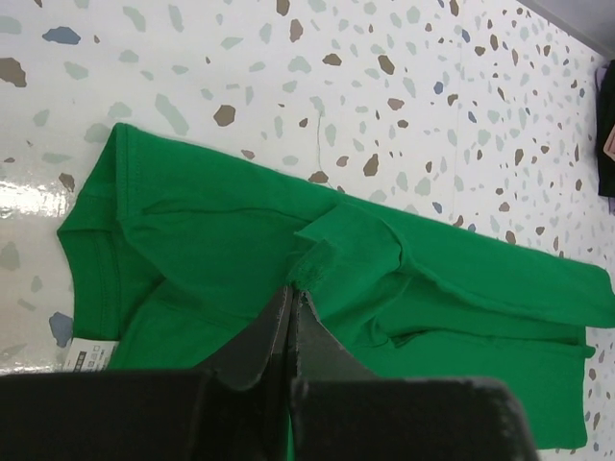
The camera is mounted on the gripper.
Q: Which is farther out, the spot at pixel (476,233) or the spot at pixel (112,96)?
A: spot at pixel (476,233)
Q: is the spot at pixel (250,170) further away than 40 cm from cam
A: No
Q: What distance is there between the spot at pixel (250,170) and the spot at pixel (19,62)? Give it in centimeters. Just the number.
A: 15.2
